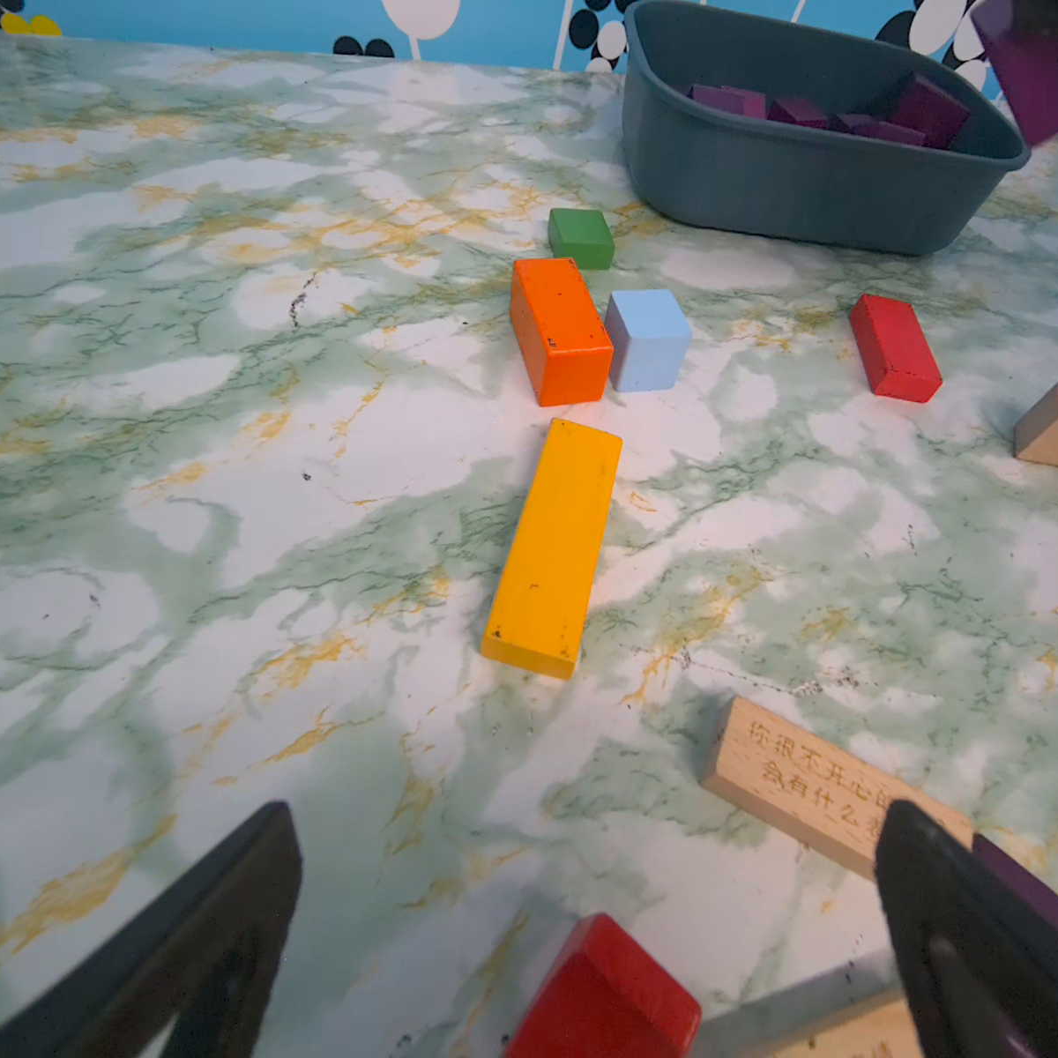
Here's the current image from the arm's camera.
For the yellow bar @ column 532, row 637 versus the green cube @ column 579, row 236 in the camera frame, the vertical direction is down.
toward the green cube @ column 579, row 236, the camera-relative depth direction for the yellow bar @ column 532, row 637: farther
To get the orange block @ column 556, row 324 to the position of the green cube @ column 579, row 236, move it in camera terms 1.0cm right, 6.2cm up and 6.7cm forward.
